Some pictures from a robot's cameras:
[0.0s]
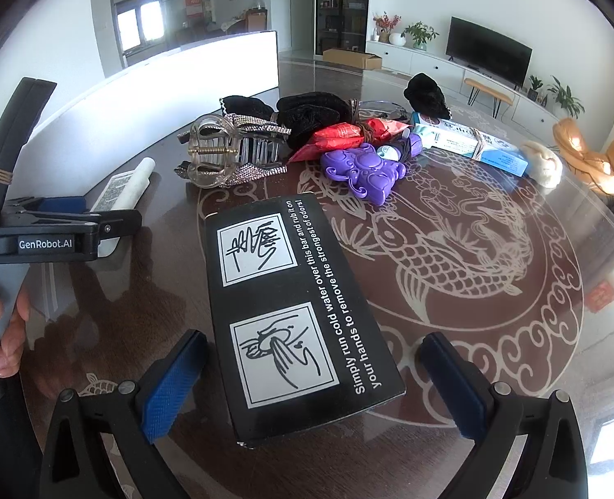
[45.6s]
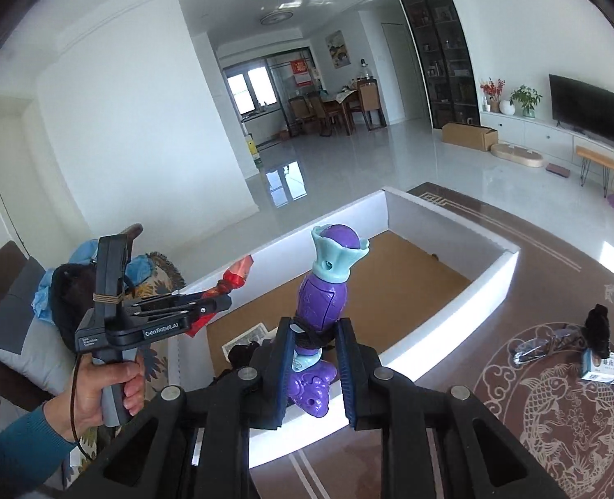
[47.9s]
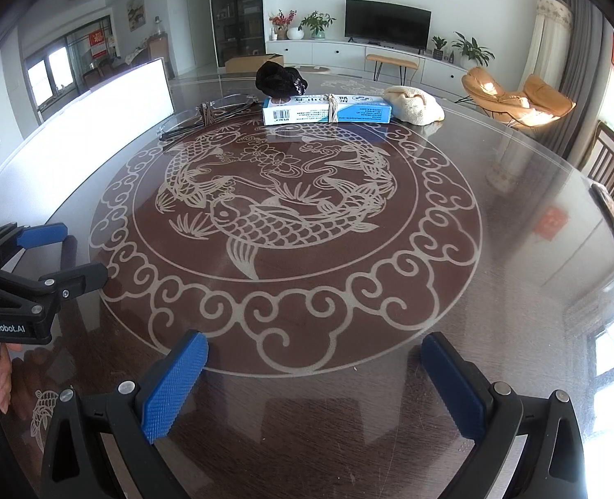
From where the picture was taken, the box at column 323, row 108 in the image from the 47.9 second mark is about 0.239m away.
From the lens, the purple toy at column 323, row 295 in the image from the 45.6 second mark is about 0.122m away.
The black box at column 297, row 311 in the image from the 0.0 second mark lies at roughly 0.085m from the camera.
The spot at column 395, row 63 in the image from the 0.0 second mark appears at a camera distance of 2.138m.
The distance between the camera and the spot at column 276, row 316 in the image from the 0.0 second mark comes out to 0.084m.
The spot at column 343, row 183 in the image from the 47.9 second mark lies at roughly 0.183m from the camera.
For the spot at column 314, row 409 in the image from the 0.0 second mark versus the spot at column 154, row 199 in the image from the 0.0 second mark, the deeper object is the spot at column 154, row 199 in the image from the 0.0 second mark.
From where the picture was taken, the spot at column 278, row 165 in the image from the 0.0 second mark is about 0.181m away.
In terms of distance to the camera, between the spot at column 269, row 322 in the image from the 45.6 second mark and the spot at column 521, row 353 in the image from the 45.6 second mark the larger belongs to the spot at column 269, row 322 in the image from the 45.6 second mark.
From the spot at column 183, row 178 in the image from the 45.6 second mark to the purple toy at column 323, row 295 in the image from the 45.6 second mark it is 2.006m.
